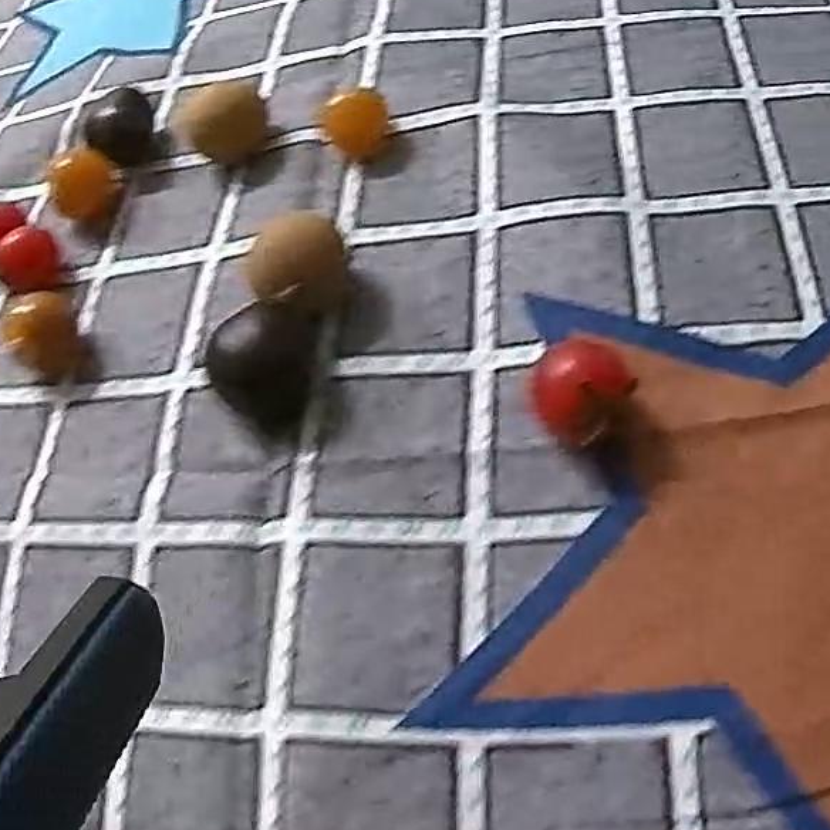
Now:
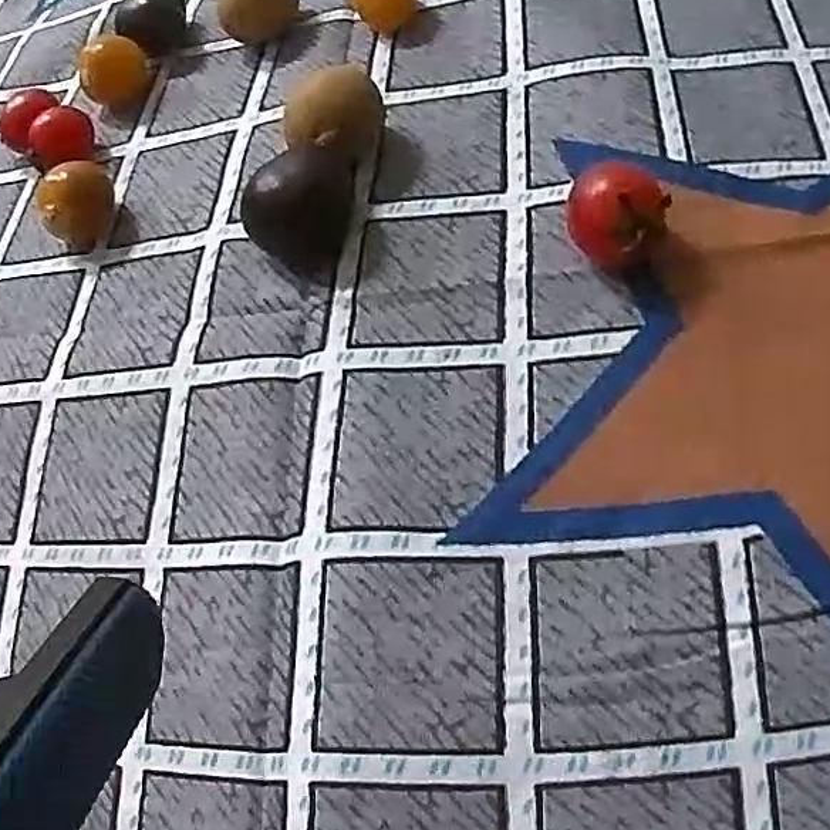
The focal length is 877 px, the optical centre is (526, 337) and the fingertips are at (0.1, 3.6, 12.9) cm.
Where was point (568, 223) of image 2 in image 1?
[532, 396]
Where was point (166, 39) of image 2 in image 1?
[135, 152]
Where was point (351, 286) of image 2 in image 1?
[314, 449]
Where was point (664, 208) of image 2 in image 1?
[629, 391]
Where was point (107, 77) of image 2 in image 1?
[74, 193]
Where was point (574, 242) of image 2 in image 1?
[539, 416]
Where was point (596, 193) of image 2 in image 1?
[559, 375]
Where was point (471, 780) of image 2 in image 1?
out of view
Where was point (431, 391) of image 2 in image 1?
[391, 569]
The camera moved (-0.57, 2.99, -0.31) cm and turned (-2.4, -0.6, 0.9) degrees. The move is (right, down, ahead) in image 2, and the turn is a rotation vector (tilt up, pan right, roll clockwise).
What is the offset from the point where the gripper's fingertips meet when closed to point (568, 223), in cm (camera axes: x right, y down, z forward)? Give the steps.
In image 1: (532, 396)
Lens distortion: small
Without the rotation = (532, 396) rotated by (2.4, 0.6, -0.9) degrees = (542, 359)
Disparity in y = 359 - 223 = 136 px
Pixels from centre = 359 - 337 = 22 px
Depth = (focal length · move down - pixels from centre · move ahead) / disparity = (877 · 2.99 - 22 · (-0.31)) / 136 = (2622.23 - (-6.82)) / 136 = 2629.05 / 136 = 19.3 cm
Right of the camera = (x - centre x) · depth / focal length = (568 - 526) · 19.3 / 877 = 0.9 cm
Down from the camera = (y - centre y) · depth / focal length = (223 - 337) · 19.3 / 877 = -2.5 cm
From the fingertips = (right, down, depth) - fingertips = (0.9, -2.5, 19.3) - (0.1, 3.6, 12.9) = (0.8, -6.1, 6.4) cm
Between the fingers? no
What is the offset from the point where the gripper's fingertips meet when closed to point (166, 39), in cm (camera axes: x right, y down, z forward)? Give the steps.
In image 1: (135, 152)
Lens distortion: too large to triangulate
Estimated depth ≈ 26.1 cm
Right of the camera ≈ -11.9 cm
Down from the camera ≈ -9.9 cm
From the fingertips = (right, down, depth) - fingertips = (-11.9, -9.9, 26.1) - (0.1, 3.6, 12.9) = (-12.0, -13.5, 13.2) cm
Between the fingers? no
